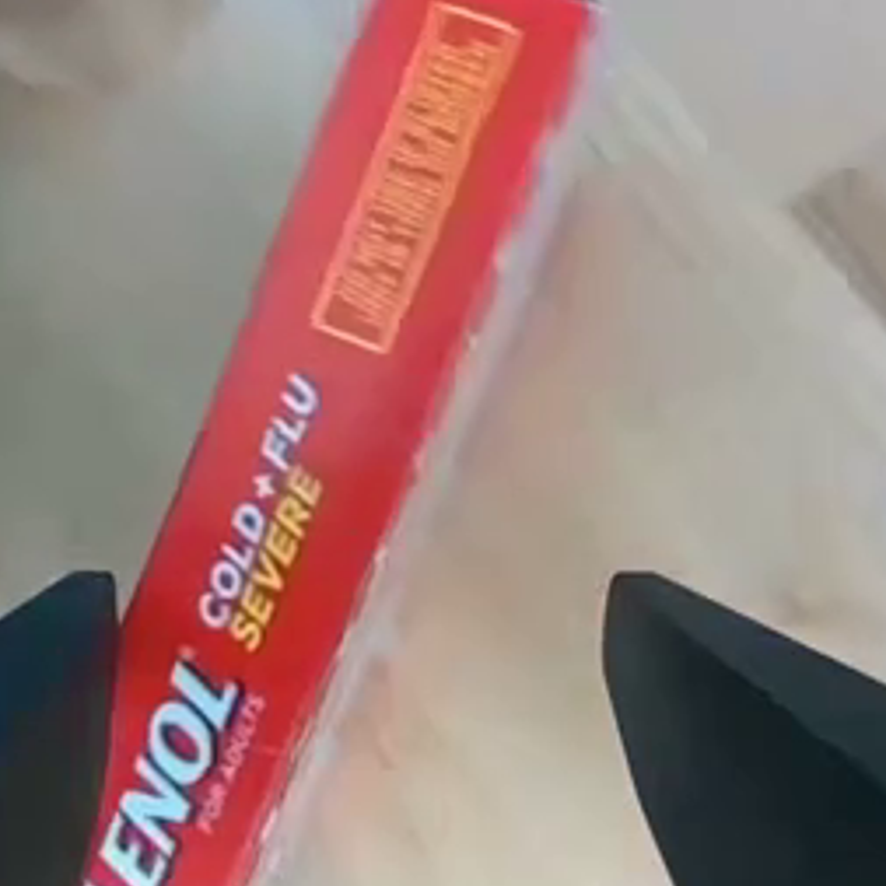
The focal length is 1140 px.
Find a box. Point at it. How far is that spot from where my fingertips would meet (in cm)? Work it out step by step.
Where the fingertips would meet: pixel (392, 641), depth ≈ 10.9 cm
Box: pixel (400, 250), depth ≈ 11.4 cm
Forward = object depth - fingertip depth = 11.4 - 10.9 = 0.5 cm
Right of the fingertips ≈ 0.1 cm
Down from the fingertips ≈ -3.8 cm
Straight-line distance = sqrt(forward^2 + right^2 + down^2) = sqrt(0.5^2 + 0.1^2 + (-3.8)^2) = 3.8 cm
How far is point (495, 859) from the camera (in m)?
0.173
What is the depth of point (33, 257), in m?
0.185
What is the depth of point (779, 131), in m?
0.162
